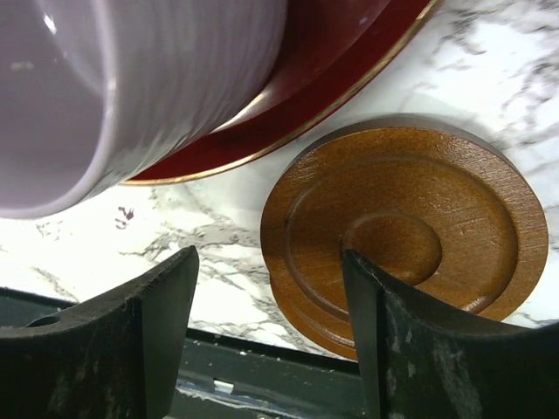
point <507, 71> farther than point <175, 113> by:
0.041 m
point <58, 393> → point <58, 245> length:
0.207 m
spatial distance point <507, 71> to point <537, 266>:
0.075 m
